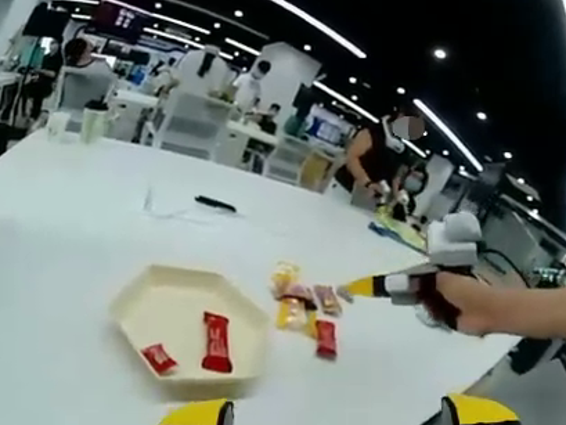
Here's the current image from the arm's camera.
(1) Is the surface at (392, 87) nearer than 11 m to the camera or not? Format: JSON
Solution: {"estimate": true}
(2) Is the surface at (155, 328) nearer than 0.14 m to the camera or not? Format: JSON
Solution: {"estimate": false}
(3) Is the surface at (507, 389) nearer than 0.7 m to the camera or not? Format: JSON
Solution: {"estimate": true}
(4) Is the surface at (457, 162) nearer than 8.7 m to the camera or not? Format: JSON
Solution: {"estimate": true}
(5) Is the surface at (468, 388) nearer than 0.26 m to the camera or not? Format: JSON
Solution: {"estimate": false}
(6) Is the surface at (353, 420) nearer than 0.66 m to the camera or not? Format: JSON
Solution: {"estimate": true}
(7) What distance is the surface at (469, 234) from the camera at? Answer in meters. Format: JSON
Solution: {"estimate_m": 0.312}
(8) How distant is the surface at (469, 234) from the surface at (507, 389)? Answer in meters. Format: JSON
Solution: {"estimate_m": 0.274}
